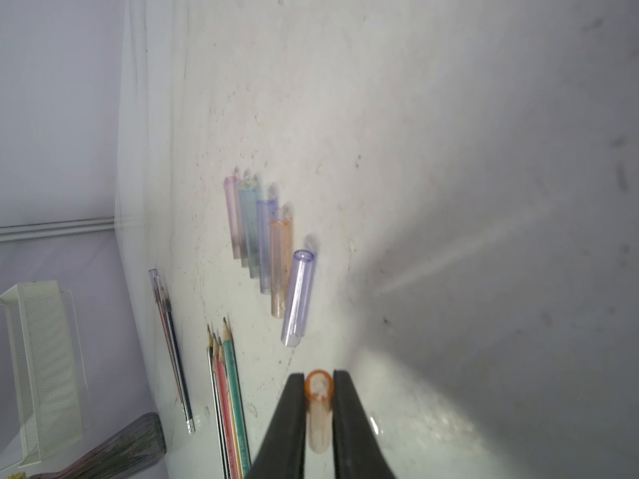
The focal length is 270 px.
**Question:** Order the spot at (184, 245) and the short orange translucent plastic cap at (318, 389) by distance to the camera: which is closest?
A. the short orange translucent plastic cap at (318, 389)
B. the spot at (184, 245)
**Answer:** A. the short orange translucent plastic cap at (318, 389)

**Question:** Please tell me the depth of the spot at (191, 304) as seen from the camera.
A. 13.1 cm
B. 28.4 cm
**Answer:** B. 28.4 cm

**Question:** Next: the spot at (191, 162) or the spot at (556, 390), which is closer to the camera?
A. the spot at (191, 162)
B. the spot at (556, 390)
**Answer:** B. the spot at (556, 390)

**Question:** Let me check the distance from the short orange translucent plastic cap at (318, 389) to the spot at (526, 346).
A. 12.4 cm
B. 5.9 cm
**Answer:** B. 5.9 cm

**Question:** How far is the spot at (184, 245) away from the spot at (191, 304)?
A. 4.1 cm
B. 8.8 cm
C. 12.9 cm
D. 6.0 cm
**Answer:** D. 6.0 cm

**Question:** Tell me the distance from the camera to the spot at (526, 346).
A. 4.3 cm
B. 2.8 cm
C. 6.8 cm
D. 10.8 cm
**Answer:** C. 6.8 cm

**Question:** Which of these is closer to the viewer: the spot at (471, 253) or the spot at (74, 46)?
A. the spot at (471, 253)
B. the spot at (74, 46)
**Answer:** A. the spot at (471, 253)

